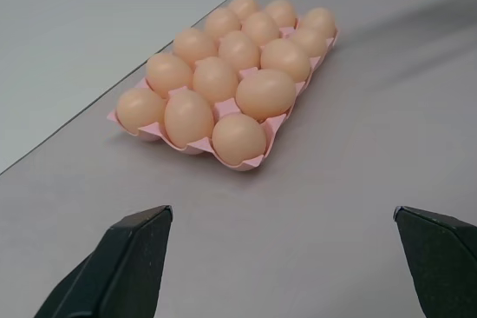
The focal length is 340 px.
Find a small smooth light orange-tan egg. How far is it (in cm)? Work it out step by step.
Pixel: (238, 140)
Endpoints: (213, 148), (262, 127)
Size in pixels = √((262 - 213)² + (148 - 127)²) = 53 px
Real size ≈ 3.9 cm
Distance = focal length × real size / size in pixels = 340 × 3.9 / 53 = 25.0 cm
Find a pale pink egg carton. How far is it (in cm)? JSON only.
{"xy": [152, 133], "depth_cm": 25.7}
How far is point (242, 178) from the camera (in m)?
0.26
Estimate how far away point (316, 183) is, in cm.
25.7
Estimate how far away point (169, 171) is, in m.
0.27
